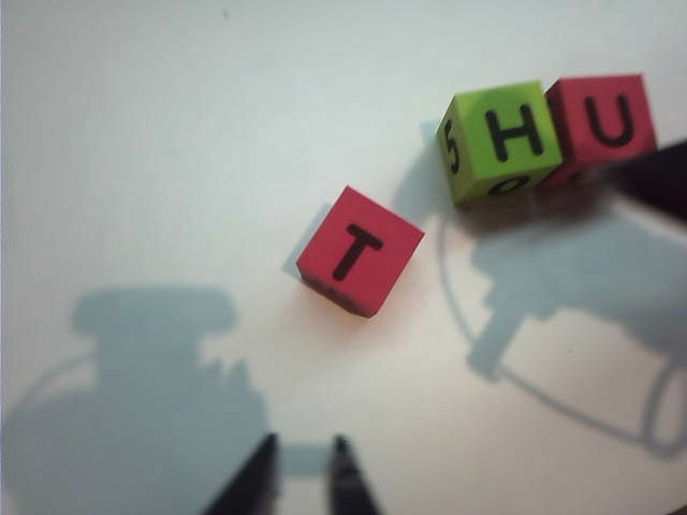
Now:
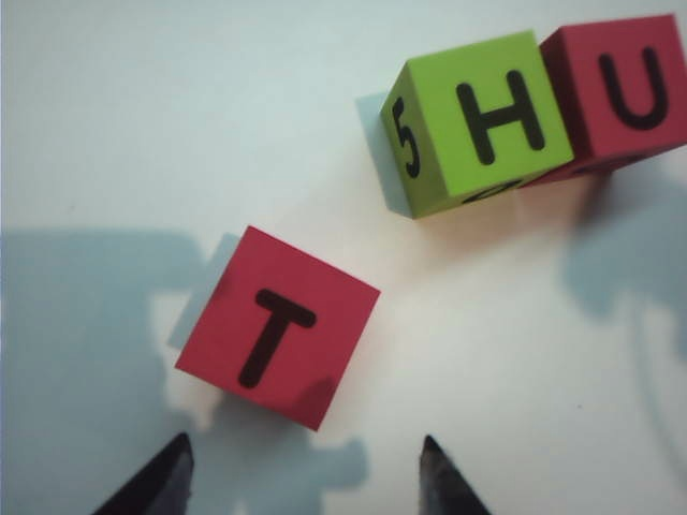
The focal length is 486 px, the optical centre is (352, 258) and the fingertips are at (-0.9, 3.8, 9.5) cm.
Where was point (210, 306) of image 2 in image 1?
[320, 230]
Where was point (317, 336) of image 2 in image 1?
[382, 255]
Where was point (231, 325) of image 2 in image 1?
[330, 243]
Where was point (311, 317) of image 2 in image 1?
[379, 244]
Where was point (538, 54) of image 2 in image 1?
[543, 96]
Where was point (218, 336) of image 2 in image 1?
[322, 248]
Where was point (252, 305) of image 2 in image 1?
[344, 232]
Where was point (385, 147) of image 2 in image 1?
[439, 156]
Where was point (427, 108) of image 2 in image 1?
[465, 124]
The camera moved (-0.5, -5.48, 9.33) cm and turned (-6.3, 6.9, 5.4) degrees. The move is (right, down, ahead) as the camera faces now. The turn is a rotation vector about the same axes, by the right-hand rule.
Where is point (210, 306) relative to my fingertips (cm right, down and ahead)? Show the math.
In image 1: (320, 230)
Lens distortion: small
Corrected for the turn = (320, 230) rotated by (6.3, -6.9, -5.4) degrees = (255, 181)
Shift in y = 181 - 306 = -125 px
Pixels from centre = 181 - 258 = -77 px
Depth = (focal length * move down - pixels from centre * move ahead) / shift = (486 * (-5.48) - (-77) * 9.33) / (-125) = (-2663.28 - (-718.41)) / (-125) = -1944.87 / (-125) = 15.6 cm
Right of the camera = (x - centre x) * depth / focal length = (210 - 352) * 15.6 / 486 = -4.6 cm
Down from the camera = (y - centre y) * depth / focal length = (306 - 258) * 15.6 / 486 = 1.5 cm
From the fingertips = (right, down, depth) - fingertips = (-4.6, 1.5, 15.6) - (-0.9, 3.8, 9.5) = (-3.7, -2.3, 6.1) cm
If I closed now, would that point be between the fingertips? no
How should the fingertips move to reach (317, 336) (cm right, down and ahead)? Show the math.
In image 1: (382, 255)
Lens distortion: small
Corrected for the turn = (382, 255) rotated by (6.3, -6.9, -5.4) degrees = (320, 201)
Shift in y = 201 - 336 = -135 px
Pixels from centre = 201 - 258 = -57 px
Depth = (focal length * move down - pixels from centre * move ahead) / shift = (486 * (-5.48) - (-57) * 9.33) / (-135) = (-2663.28 - (-531.81)) / (-135) = -2131.47 / (-135) = 15.8 cm
Right of the camera = (x - centre x) * depth / focal length = (317 - 352) * 15.8 / 486 = -1.1 cm
Down from the camera = (y - centre y) * depth / focal length = (336 - 258) * 15.8 / 486 = 2.5 cm
From the fingertips = (right, down, depth) - fingertips = (-1.1, 2.5, 15.8) - (-0.9, 3.8, 9.5) = (-0.2, -1.3, 6.3) cm
If I closed now, would that point be between the fingertips? no
